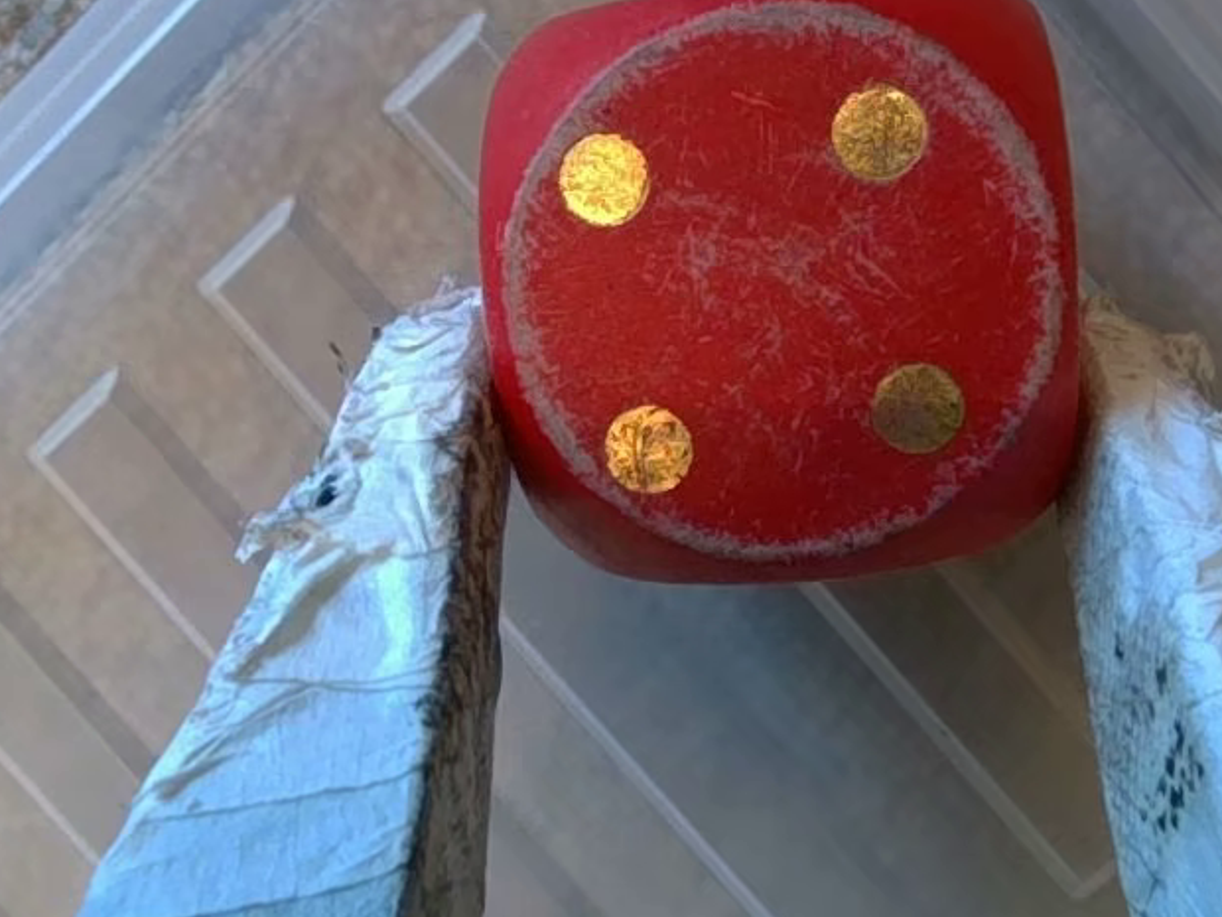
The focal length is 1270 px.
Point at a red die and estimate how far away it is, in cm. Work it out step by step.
Position in the image: (775, 269)
Opposite edges: (483, 301), (1076, 255)
Apparent size = √((1076 - 483)² + (301 - 255)²) = 595 px
Real size ≈ 5.3 cm
Distance = focal length · real size / apparent size = 1270 · 5.3 / 595 = 11.3 cm
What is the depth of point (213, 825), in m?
0.085
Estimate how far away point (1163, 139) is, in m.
0.151
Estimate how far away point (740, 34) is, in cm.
11.0
